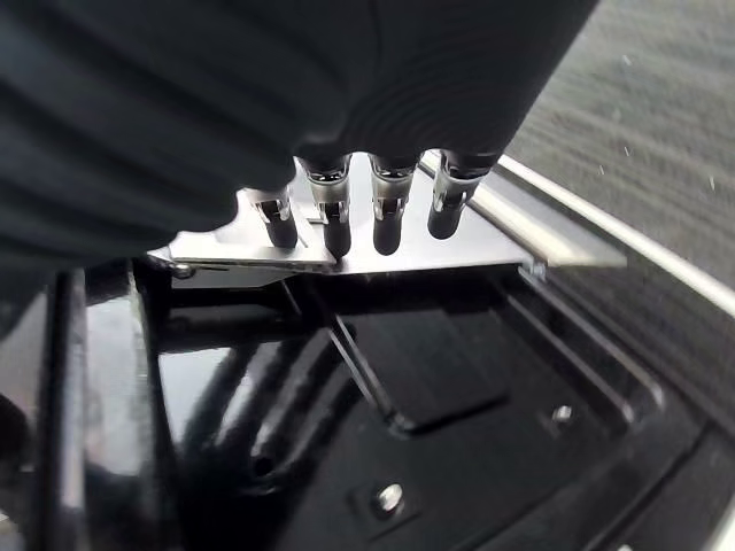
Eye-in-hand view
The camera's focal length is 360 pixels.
### How far do you reckon the spot at pixel (198, 336) is from the spot at pixel (103, 251) (m)? Answer in a sentence.
The Euclidean distance from the spot at pixel (198, 336) to the spot at pixel (103, 251) measures 0.072 metres.

### need distance the spot at pixel (486, 127) to the spot at pixel (542, 83)
I need it in m. Answer in a sentence.
A string stretched from the spot at pixel (486, 127) to the spot at pixel (542, 83) would measure 0.012 metres.

### Which sits further from the lens, the spot at pixel (103, 251) or the spot at pixel (47, 320)? Answer in a sentence.
Looking at the spot at pixel (47, 320) and the spot at pixel (103, 251), the one further back is the spot at pixel (47, 320).

### distance camera the spot at pixel (486, 127)
I need it in m. Answer in a sentence.
The camera is separated from the spot at pixel (486, 127) by 0.074 metres.

